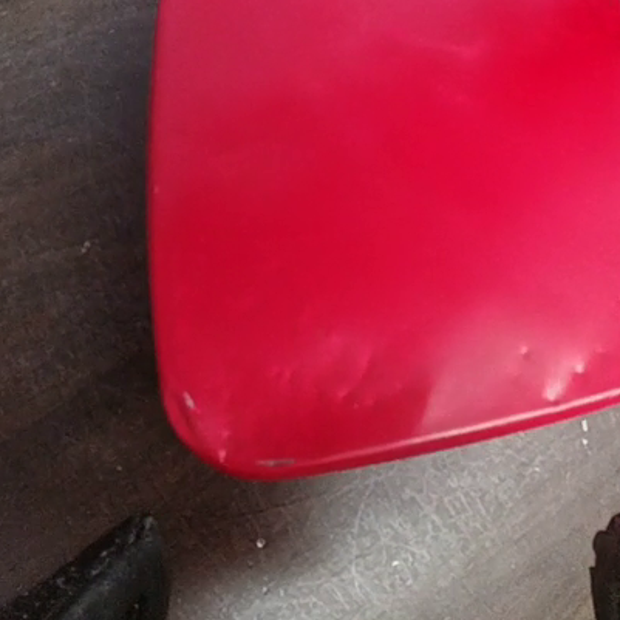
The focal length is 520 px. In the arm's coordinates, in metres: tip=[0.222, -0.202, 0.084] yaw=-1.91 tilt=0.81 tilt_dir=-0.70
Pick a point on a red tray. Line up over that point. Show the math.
Red tray: pixel (432, 238)
Spot straight below the gripper: (300, 508)
Gap right in the image ≈ 0.014 m
Gap up in the image ≈ 0.070 m
Image right, in the arm's axes = (cos(yaw), sin(yaw)) = (cos(-1.91), sin(-1.91)) = (-0.333, -0.943)
Image up, in the arm's axes = (-sin(yaw), cos(yaw)) = (0.943, -0.333)
Move = gap right · image right + gap up · image up = 0.014 · (-0.333, -0.943) + 0.070 · (0.943, -0.333) = (0.061, -0.037) m
New position = tip + move = (0.222, -0.202) + (0.061, -0.037) = (0.283, -0.239) m
Length of the move = √(0.061² + (-0.037)²) = 0.071 m
Lined up before the move (within 0.02 m)? 0.071 ≥ 0.02, so no
